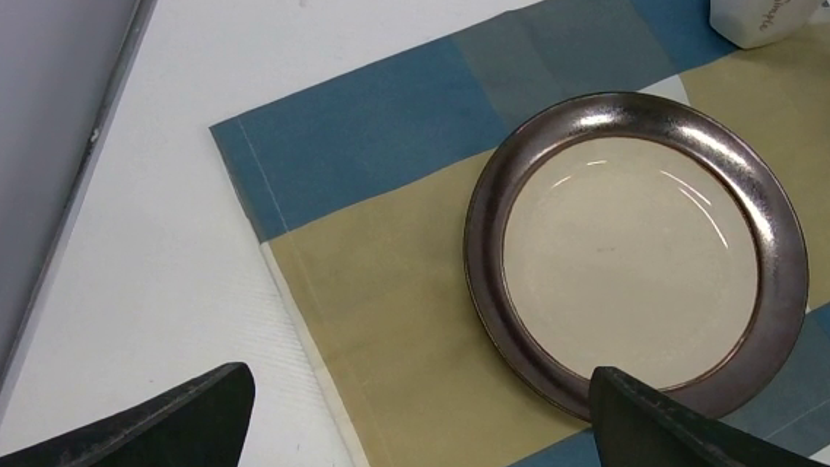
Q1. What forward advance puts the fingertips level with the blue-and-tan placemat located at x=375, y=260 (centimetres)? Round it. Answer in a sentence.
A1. The remaining forward travel before the fingers are even with the blue-and-tan placemat located at x=375, y=260 is 18 centimetres.

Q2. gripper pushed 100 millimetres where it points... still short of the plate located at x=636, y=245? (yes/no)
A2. yes

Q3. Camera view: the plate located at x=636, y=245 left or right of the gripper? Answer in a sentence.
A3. The side of the gripper that the plate located at x=636, y=245 is on is the right.

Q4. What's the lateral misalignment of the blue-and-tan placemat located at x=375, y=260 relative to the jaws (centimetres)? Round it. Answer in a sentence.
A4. Seen from the wrist camera, the blue-and-tan placemat located at x=375, y=260 is offset from the fingertips by 4 centimetres to the left.

